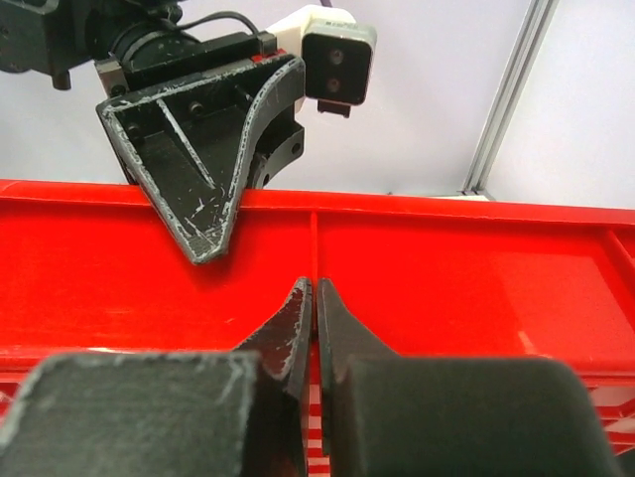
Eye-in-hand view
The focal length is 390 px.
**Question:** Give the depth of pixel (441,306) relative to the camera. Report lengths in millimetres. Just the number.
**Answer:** 153

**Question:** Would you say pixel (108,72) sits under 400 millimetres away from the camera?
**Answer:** Yes

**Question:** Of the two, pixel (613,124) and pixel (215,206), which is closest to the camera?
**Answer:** pixel (215,206)

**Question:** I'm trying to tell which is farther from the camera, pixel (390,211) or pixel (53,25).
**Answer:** pixel (53,25)

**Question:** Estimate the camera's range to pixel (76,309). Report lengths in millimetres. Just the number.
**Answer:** 141

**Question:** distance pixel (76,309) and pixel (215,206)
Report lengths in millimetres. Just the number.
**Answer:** 63

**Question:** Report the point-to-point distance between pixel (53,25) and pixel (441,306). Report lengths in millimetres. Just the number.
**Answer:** 259

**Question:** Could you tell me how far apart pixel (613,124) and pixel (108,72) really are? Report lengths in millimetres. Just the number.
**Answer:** 643

